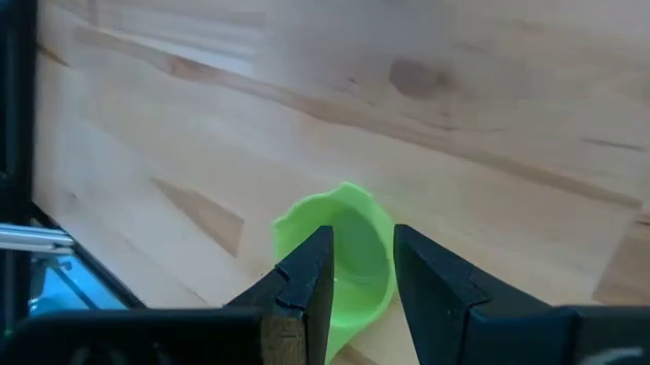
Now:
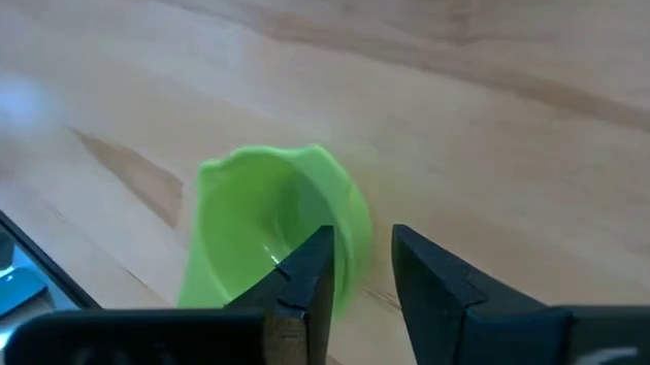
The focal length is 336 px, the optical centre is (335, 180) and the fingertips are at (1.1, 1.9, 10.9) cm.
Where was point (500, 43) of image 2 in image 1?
[475, 133]
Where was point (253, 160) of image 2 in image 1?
[309, 206]
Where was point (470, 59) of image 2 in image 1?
[456, 141]
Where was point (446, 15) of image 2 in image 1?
[437, 112]
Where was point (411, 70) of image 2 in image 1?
[416, 146]
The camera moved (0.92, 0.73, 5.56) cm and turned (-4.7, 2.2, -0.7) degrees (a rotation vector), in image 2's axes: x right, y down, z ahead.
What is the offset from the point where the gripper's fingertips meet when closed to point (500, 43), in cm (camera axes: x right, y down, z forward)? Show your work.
Match in image 1: (475, 133)
Lens distortion: small
Without the rotation = (475, 133) rotated by (4.7, -2.2, 0.7) degrees = (463, 107)
Parallax in y = 107 - 43 = 64 px
Pixels from centre = 107 - 180 = -73 px
Depth = (focal length * move down - pixels from centre * move ahead) / parallax = (336 * 0.73 - (-73) * 5.56) / 64 = (245.28 - (-405.88)) / 64 = 651.16 / 64 = 10.2 cm
Right of the camera = (x - centre x) * depth / focal length = (500 - 335) * 10.2 / 336 = 5.0 cm
Down from the camera = (y - centre y) * depth / focal length = (43 - 180) * 10.2 / 336 = -4.2 cm
From the fingertips = (right, down, depth) - fingertips = (5.0, -4.2, 10.2) - (1.1, 1.9, 10.9) = (3.9, -6.1, -0.7) cm
Between the fingers? no
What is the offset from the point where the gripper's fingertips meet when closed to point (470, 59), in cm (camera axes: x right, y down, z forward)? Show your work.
Match in image 1: (456, 141)
Lens distortion: small
Without the rotation = (456, 141) rotated by (4.7, -2.2, 0.7) degrees = (444, 115)
Parallax in y = 115 - 59 = 56 px
Pixels from centre = 115 - 180 = -65 px
Depth = (focal length * move down - pixels from centre * move ahead) / parallax = (336 * 0.73 - (-65) * 5.56) / 56 = (245.28 - (-361.4)) / 56 = 606.68 / 56 = 10.8 cm
Right of the camera = (x - centre x) * depth / focal length = (470 - 335) * 10.8 / 336 = 4.3 cm
Down from the camera = (y - centre y) * depth / focal length = (59 - 180) * 10.8 / 336 = -3.9 cm
From the fingertips = (right, down, depth) - fingertips = (4.3, -3.9, 10.8) - (1.1, 1.9, 10.9) = (3.2, -5.8, -0.1) cm
Between the fingers? no
